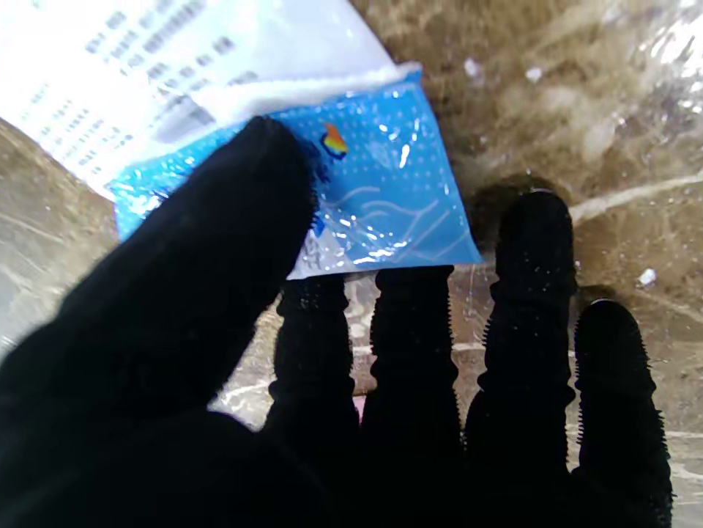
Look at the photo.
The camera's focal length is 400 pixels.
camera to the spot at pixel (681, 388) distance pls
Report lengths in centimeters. about 12.8 centimeters
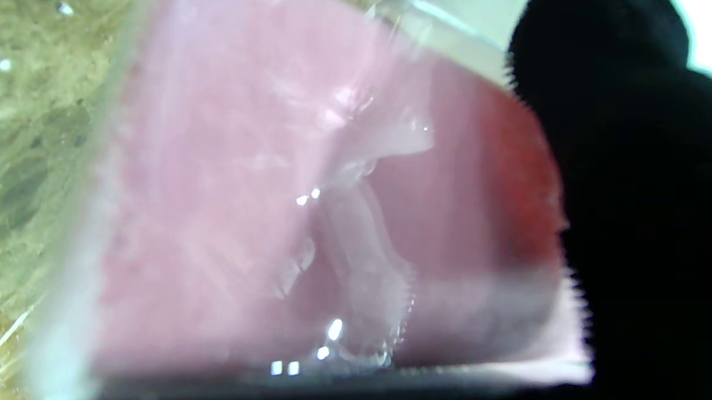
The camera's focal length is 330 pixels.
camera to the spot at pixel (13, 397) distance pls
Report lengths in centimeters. about 23.4 centimeters
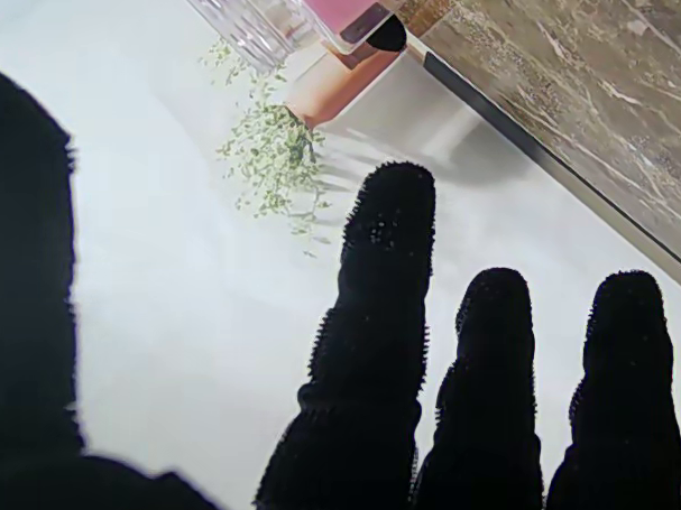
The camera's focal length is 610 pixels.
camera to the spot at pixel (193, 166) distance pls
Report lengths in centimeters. about 81.2 centimeters
